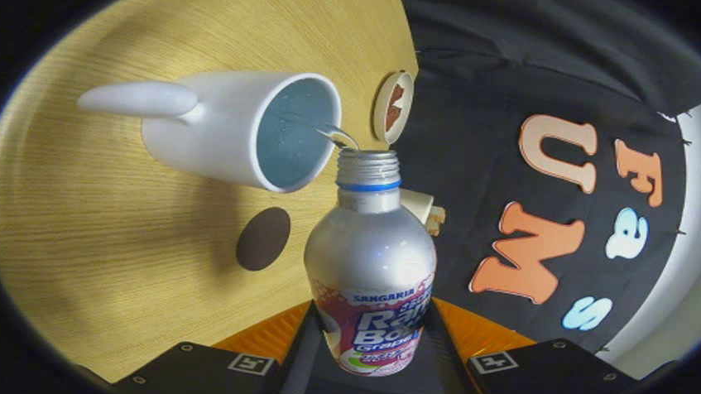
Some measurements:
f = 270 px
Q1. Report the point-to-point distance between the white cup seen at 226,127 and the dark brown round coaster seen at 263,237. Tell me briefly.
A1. Around 23.9 centimeters.

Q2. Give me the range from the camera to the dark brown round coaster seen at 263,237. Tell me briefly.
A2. 32.2 centimeters or so.

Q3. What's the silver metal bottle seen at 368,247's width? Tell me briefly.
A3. About 5.9 centimeters across.

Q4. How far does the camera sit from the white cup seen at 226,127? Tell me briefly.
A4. 11.1 centimeters, roughly.

